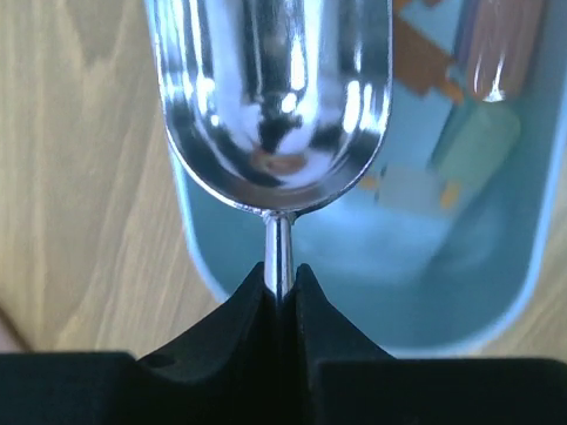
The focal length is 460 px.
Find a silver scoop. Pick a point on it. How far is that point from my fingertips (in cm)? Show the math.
Where the fingertips would meet: at (282, 272), depth ≈ 14.9 cm
Silver scoop: at (271, 15), depth ≈ 11.1 cm
Forward = object depth − fingertip depth = 11.1 − 14.9 = -3.8 cm
Right of the fingertips ≈ -0.1 cm
Down from the fingertips ≈ -6.7 cm
Distance = √(forward² + right² + down²) = √((-3.8)² + (-0.1)² + (-6.7)²) = 7.7 cm
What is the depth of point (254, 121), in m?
0.12
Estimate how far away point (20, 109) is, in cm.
19.8
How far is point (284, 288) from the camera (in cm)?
11.9
